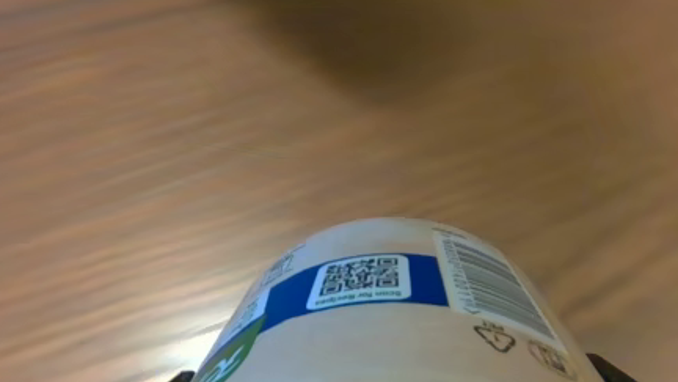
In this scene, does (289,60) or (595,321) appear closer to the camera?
(289,60)

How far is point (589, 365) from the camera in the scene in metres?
0.070

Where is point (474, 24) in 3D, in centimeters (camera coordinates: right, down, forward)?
(6.2, -7.5, 23.1)

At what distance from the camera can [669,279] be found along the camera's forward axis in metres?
0.260

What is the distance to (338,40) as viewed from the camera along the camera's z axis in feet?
0.741

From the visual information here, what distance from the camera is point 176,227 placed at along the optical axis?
229 millimetres

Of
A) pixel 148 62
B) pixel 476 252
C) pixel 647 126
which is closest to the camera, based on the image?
pixel 476 252

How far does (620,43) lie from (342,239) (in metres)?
0.216

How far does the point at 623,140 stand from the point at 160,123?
21.9 centimetres

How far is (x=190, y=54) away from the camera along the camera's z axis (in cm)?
22.1

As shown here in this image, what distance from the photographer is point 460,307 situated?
0.067 meters

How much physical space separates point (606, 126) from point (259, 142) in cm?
16.8

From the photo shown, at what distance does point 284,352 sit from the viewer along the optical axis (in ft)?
0.205

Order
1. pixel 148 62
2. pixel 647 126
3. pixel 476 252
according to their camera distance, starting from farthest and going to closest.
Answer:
pixel 647 126
pixel 148 62
pixel 476 252

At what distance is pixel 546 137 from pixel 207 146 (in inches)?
6.22

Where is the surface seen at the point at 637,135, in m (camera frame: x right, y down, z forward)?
(0.151, -0.028, 0.247)

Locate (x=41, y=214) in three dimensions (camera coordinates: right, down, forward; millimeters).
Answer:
(-124, 10, 223)

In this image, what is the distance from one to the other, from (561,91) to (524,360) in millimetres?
211

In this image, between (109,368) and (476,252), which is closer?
(476,252)

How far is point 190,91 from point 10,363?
0.144 metres

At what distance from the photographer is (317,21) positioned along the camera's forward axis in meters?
0.224

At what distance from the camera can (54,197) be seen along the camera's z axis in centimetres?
22.2
